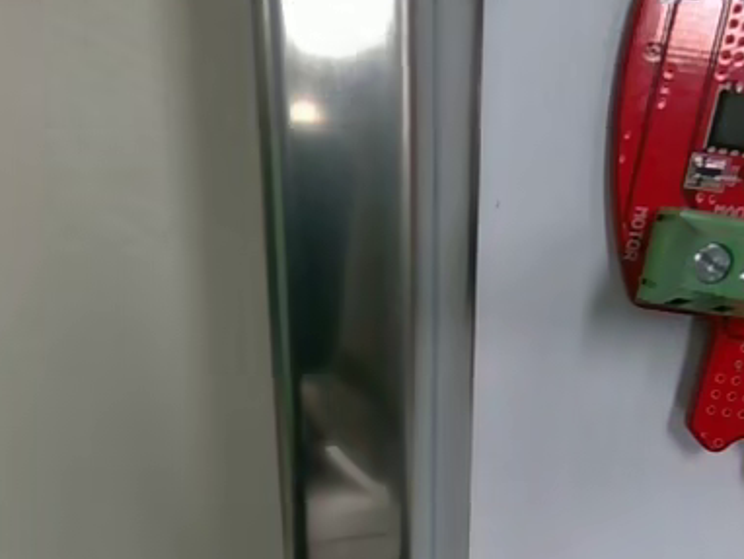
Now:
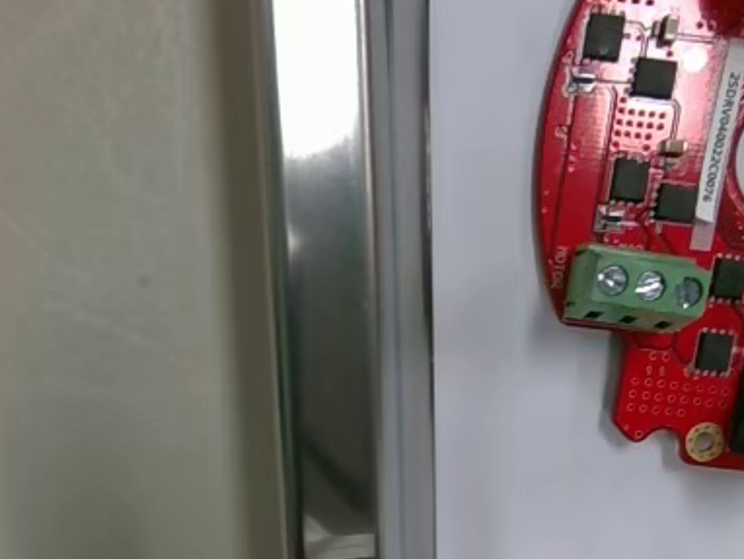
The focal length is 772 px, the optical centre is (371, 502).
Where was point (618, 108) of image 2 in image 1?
moved
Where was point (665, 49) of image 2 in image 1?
moved
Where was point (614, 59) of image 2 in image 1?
moved
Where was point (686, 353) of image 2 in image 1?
moved
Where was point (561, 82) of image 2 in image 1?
moved
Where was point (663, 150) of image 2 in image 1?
moved
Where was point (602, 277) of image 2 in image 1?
moved
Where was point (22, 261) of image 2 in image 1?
out of view
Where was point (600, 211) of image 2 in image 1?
moved
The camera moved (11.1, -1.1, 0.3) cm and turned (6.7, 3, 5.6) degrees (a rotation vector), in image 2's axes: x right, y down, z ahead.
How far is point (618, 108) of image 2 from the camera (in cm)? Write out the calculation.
Same point in image 1: it moved, so can't triangulate
Depth by eye: about 11.1 cm
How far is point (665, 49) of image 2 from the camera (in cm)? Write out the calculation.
Same point in image 1: it moved, so can't triangulate
Depth by eye: about 11.0 cm
